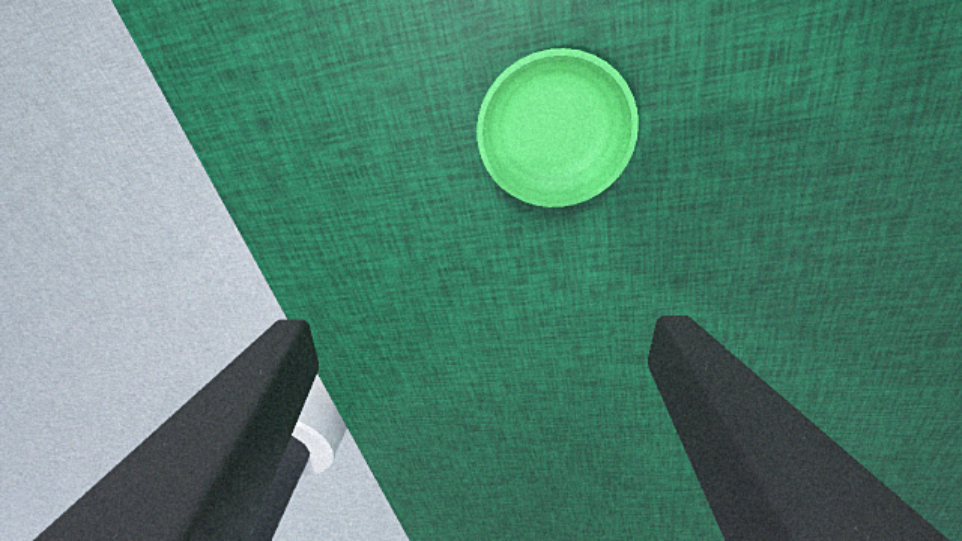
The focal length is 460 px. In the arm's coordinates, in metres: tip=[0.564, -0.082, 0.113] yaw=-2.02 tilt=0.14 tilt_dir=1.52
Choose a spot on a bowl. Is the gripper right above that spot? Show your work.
Bowl: at (556, 128)
Going straight down, the gripper lands at: (521, 121)
Offset right in the picture ≈ 0.019 m
Offset up in the picture ≈ -0.003 m
Picture right, in the arm's axes = (cos(yaw), sin(yaw)) = (cos(-2.02), sin(-2.02)) = (-0.434, -0.901)
Picture up, in the arm's axes = (-sin(yaw), cos(yaw)) = (0.901, -0.434)
Move = offset right × picture right + offset up × picture up = 0.019 × (-0.434, -0.901) + (-0.003) × (0.901, -0.434) = (-0.011, -0.016) m
Target = tip + move = (0.564, -0.082) + (-0.011, -0.016) = (0.553, -0.098) m
Length of the move = √((-0.011)² + (-0.016)²) = 0.019 m
Lined up (within 0.02 m)? 0.019 < 0.02, so yes
